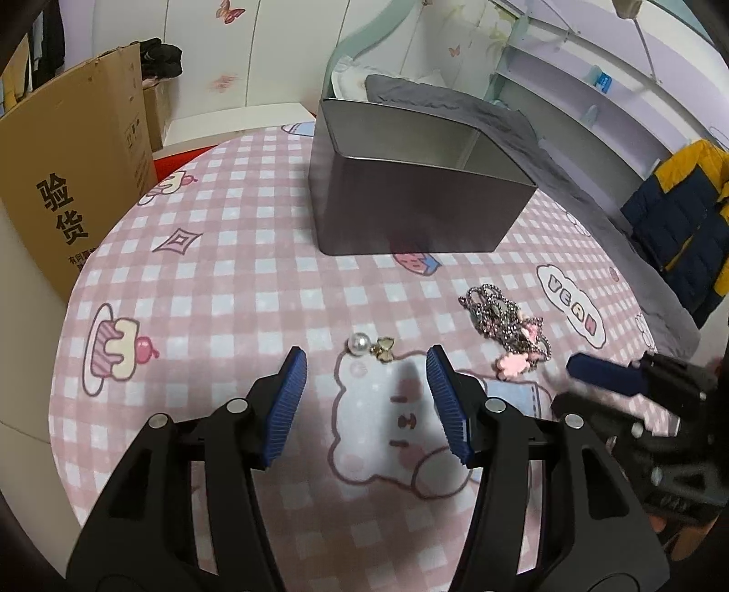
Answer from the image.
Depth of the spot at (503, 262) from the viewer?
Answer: I'd estimate 20.3 cm.
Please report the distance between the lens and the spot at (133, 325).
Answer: Roughly 10.8 cm from the viewpoint.
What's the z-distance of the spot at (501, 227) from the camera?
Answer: The depth is 18.6 cm.
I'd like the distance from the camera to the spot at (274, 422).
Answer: Somewhere near 7.4 cm.
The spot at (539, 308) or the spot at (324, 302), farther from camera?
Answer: The spot at (539, 308), by depth.
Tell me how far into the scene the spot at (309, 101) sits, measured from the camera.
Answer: 116.6 cm, roughly.
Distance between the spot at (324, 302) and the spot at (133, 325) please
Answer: About 10.7 cm apart.
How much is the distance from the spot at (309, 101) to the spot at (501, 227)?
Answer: They're about 134.8 cm apart.
